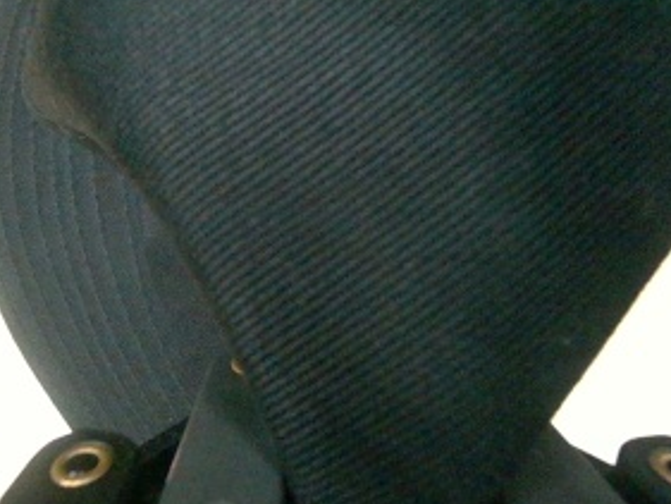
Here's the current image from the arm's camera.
Question: In this photo, does the spot at <574, 414> lie less than 70 cm from the point the shot was taken from? (yes/no)
Answer: Yes

Question: What's the camera's distance to the spot at <586, 400>? Answer in centimeters. A rough figure will do. Number only.
Answer: 31

Question: Tell me how far into the scene the spot at <653, 328> sits, measured from the camera. Answer in centimeters. A rough figure will do. Number only.
Answer: 32

Question: Distance of the spot at <13, 373> from the lens? Answer in centimeters. A rough figure will do. Number only.
Answer: 28

